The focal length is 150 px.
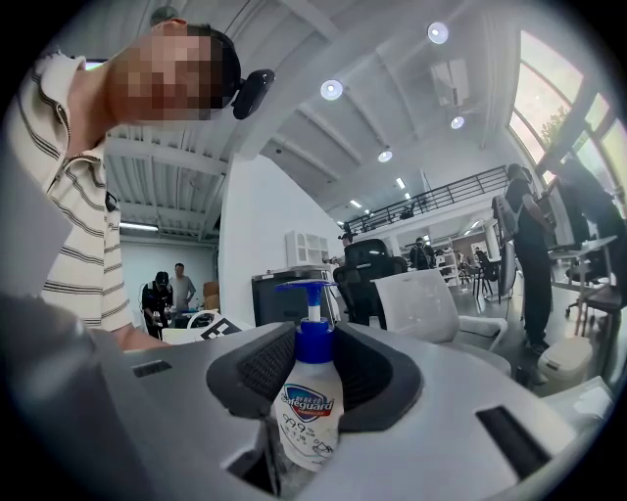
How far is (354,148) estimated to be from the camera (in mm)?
4919

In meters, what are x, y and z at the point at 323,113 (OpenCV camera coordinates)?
(0.283, -4.318, 3.667)

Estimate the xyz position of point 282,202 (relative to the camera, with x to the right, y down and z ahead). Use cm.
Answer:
(-63.6, -97.7, 282.4)

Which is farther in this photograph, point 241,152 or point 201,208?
point 201,208

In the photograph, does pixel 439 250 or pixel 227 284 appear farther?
pixel 439 250

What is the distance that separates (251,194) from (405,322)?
1.633 metres

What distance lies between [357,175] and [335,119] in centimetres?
244.5

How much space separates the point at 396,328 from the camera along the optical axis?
63.5 cm

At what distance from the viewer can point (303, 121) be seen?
3928 mm

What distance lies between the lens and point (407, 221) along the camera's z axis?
15.383 feet

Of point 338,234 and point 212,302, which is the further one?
point 338,234

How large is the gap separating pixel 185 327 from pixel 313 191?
6.370m

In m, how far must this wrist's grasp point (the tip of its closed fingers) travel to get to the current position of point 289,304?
1.008

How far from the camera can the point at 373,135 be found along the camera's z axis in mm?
4316

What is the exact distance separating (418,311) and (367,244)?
0.499 meters

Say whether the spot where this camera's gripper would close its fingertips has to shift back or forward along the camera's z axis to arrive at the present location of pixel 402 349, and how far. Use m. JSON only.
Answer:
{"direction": "back", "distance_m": 0.053}

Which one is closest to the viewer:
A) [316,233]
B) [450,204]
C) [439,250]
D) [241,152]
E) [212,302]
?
[241,152]

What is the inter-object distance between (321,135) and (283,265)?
483.6 cm

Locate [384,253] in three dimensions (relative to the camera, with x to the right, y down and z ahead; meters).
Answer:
(0.448, 0.017, 0.901)

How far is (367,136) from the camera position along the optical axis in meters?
4.387

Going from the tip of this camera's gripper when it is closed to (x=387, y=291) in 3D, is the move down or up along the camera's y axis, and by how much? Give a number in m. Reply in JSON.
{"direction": "down", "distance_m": 0.163}

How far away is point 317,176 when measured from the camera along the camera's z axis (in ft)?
19.202

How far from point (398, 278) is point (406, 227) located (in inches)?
193.50

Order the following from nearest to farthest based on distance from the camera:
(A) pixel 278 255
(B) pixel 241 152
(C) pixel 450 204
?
1. (B) pixel 241 152
2. (A) pixel 278 255
3. (C) pixel 450 204

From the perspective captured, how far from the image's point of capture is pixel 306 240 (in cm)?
276.3

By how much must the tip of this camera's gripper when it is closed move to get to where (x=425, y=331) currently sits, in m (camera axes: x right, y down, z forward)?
(0.600, 0.376, 0.521)

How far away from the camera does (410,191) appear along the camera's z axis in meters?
5.384
